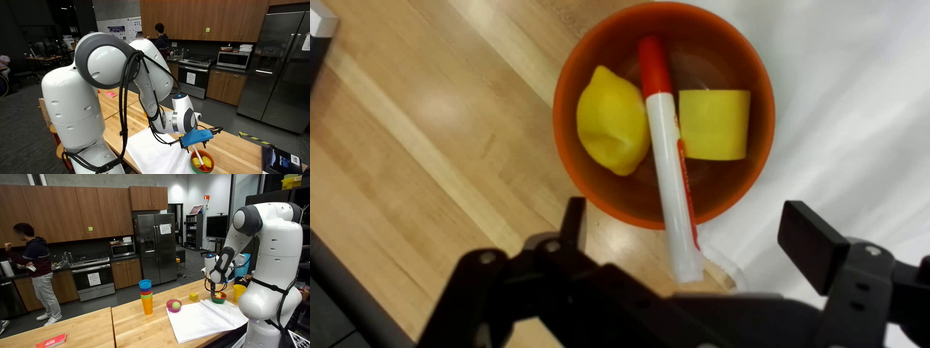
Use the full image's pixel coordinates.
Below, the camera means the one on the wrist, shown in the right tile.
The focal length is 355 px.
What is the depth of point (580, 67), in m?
0.209
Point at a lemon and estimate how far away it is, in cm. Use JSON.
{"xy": [612, 121], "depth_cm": 19.8}
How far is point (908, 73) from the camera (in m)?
0.201
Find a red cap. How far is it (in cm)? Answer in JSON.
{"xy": [656, 67], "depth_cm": 19.9}
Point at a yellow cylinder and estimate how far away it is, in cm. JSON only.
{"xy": [714, 125], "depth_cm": 18.5}
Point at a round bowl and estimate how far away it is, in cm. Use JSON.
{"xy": [722, 191], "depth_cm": 21.1}
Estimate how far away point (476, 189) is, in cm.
31.1
